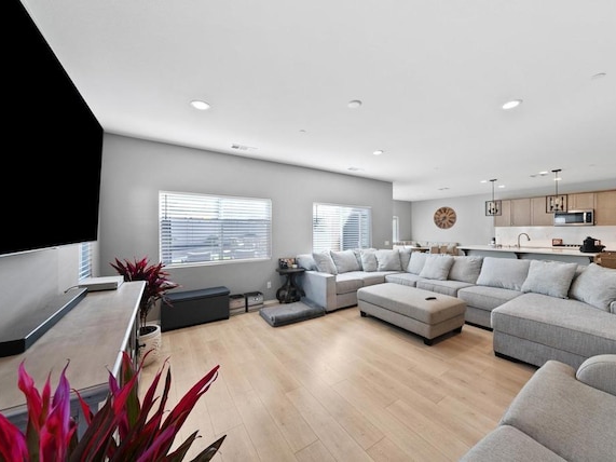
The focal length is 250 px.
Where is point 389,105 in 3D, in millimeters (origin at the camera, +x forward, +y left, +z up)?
(2500, -836, 1268)

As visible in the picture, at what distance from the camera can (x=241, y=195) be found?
4309 mm

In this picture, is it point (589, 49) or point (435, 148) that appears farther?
point (435, 148)

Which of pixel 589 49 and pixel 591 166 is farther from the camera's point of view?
pixel 591 166

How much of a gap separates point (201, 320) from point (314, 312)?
1.62m

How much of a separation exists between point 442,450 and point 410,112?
113 inches

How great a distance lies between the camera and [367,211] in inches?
242

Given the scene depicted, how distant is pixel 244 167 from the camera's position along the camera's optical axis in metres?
4.34

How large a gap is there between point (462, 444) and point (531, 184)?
7540mm

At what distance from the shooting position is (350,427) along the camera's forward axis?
5.59ft

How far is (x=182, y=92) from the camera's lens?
2.34 meters

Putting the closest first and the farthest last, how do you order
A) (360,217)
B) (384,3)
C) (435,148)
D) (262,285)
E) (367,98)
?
(384,3)
(367,98)
(435,148)
(262,285)
(360,217)

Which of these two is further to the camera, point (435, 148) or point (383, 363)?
point (435, 148)

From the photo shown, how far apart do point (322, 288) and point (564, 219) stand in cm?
684

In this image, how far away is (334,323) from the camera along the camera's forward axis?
360cm

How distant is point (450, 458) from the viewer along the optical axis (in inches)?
56.6

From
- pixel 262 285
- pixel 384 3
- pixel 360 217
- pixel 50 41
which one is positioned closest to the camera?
pixel 384 3

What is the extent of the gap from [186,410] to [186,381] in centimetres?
210

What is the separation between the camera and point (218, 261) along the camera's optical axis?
4.13 m

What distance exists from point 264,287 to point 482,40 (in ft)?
13.6

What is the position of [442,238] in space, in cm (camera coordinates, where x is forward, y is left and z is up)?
(921, -511, -27)

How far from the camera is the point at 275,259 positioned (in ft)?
15.2

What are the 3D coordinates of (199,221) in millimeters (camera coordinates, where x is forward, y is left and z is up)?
(4035, 1685, 141)
